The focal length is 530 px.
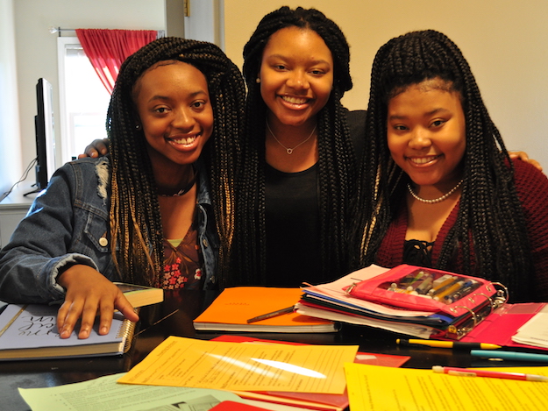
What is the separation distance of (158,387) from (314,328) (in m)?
0.33

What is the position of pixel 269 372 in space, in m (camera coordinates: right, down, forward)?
(-0.01, 0.24, 0.76)

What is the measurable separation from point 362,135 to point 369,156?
0.83ft

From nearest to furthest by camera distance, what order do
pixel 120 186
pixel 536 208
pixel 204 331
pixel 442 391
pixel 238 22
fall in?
pixel 442 391, pixel 204 331, pixel 536 208, pixel 120 186, pixel 238 22

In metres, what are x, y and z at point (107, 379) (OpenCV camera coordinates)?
(-0.24, 0.25, 0.77)

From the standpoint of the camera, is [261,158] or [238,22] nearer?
[261,158]

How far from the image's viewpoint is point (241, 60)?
2.14 m

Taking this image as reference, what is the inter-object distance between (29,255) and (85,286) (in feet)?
1.02

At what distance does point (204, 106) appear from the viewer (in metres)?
1.53

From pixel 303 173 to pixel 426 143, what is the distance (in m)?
0.50

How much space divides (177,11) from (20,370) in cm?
261

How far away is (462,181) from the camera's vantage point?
51.3 inches

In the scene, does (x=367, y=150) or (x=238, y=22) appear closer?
(x=367, y=150)

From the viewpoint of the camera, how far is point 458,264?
49.4 inches

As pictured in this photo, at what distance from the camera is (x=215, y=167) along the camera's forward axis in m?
1.62

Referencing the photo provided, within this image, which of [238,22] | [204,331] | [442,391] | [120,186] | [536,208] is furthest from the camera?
[238,22]

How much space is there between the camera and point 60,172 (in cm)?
148

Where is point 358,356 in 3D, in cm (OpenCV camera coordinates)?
(13, 24, 83)

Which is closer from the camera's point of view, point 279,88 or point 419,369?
point 419,369

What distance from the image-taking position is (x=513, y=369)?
760 mm

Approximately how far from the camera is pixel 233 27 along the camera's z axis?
2115 mm

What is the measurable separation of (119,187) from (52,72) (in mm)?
5549

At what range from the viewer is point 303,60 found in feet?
4.98
